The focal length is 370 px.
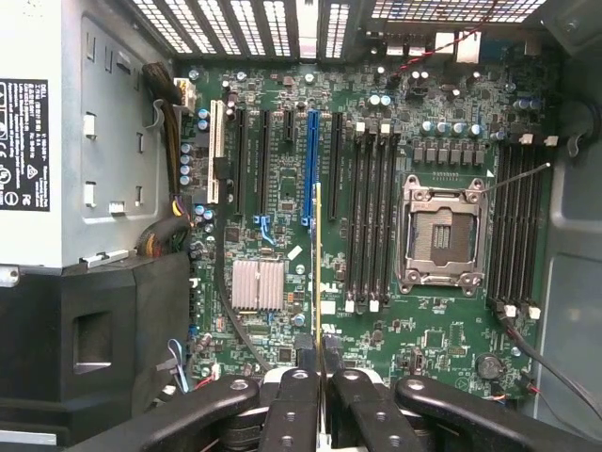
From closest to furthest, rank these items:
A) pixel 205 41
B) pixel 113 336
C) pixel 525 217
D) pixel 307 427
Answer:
pixel 307 427 < pixel 113 336 < pixel 205 41 < pixel 525 217

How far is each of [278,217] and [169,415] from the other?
248 mm

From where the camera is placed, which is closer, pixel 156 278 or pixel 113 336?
pixel 113 336

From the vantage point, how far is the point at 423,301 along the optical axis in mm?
327

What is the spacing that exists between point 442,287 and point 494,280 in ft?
0.145

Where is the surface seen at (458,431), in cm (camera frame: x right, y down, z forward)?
(3.9, 5.0, 9.1)

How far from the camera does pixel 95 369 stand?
0.202 metres

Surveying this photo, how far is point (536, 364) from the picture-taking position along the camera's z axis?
32.5cm

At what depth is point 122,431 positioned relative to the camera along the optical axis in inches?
3.06

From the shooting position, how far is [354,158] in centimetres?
32.0

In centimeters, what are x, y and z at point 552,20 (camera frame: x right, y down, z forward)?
(17.4, -14.5, 25.3)

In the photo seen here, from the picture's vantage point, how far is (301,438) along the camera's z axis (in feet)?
0.246

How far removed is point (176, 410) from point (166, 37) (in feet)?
0.904

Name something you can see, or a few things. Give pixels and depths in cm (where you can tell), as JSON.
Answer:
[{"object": "ram", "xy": [319, 255]}, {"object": "empty processor socket", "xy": [442, 236], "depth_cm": 31.9}]

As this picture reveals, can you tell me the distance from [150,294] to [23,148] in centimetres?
10.5

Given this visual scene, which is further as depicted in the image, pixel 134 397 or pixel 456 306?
pixel 456 306

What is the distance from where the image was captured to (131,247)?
0.850 ft

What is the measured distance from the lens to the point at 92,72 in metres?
0.205
